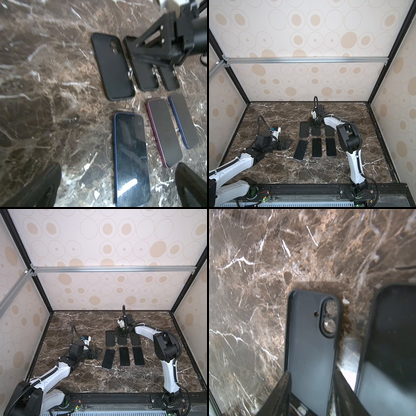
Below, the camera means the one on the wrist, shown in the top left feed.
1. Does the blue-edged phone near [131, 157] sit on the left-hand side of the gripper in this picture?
no
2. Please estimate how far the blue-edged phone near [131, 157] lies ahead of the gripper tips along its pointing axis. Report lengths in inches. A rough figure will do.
3 inches
